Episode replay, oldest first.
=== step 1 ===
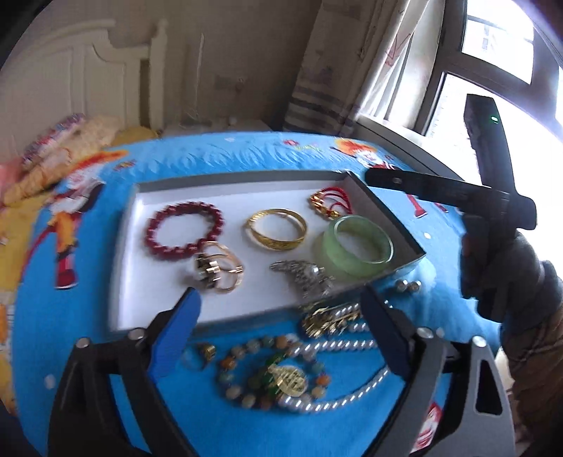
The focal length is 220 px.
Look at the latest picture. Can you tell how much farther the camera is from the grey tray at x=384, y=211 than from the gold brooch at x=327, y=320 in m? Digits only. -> 0.101
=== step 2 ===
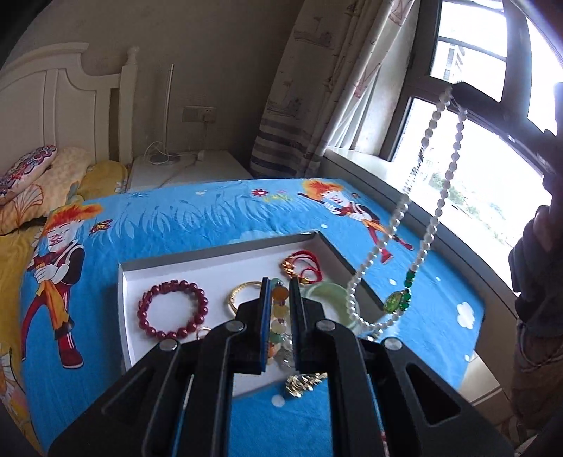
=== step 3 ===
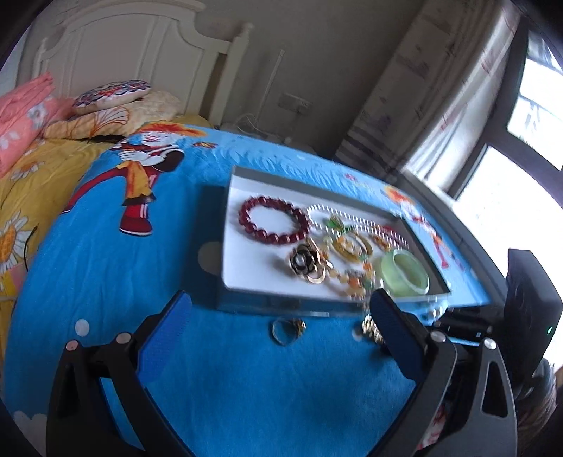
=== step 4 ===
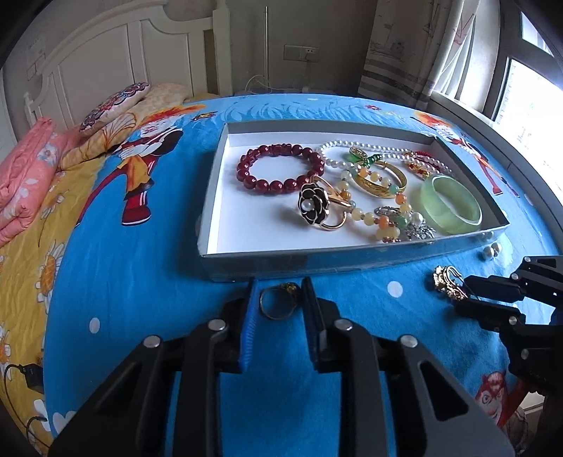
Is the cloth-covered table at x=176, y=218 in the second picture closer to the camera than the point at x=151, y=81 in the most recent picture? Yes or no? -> yes
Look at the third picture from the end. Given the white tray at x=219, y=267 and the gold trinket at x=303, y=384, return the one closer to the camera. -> gold trinket
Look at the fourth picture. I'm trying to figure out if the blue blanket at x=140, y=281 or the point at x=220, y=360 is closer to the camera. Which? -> point at x=220, y=360
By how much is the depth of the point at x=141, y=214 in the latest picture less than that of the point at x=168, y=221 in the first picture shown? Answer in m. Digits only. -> 0.038
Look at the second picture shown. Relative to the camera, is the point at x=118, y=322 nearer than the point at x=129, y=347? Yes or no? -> no
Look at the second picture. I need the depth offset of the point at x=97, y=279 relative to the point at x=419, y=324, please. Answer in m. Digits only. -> -0.064
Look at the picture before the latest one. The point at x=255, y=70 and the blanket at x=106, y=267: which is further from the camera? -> point at x=255, y=70
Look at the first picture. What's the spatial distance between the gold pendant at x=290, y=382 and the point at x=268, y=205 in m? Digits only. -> 0.191
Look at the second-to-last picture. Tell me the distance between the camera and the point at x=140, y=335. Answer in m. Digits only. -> 0.065
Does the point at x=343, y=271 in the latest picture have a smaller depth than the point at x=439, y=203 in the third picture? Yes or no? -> yes
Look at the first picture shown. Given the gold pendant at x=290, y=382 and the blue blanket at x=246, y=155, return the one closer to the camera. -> gold pendant
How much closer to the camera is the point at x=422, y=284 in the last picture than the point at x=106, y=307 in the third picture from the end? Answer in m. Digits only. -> 0.046
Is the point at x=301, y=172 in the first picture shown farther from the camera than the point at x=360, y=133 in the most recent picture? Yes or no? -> yes
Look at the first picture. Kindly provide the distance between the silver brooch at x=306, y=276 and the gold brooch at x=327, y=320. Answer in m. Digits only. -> 0.041
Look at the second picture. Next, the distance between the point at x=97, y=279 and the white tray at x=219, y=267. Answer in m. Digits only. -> 0.169
